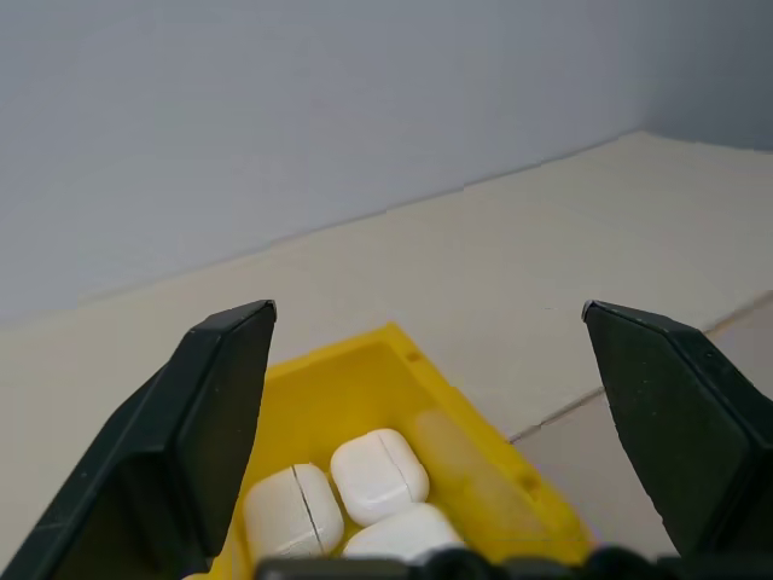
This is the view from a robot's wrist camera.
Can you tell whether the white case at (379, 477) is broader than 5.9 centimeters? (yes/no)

No.

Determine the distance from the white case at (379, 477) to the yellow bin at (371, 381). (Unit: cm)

Approx. 5.0 centimeters.

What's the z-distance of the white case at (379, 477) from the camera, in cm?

Approx. 23.4 centimeters.

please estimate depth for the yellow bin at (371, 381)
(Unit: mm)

Approx. 258 millimeters.

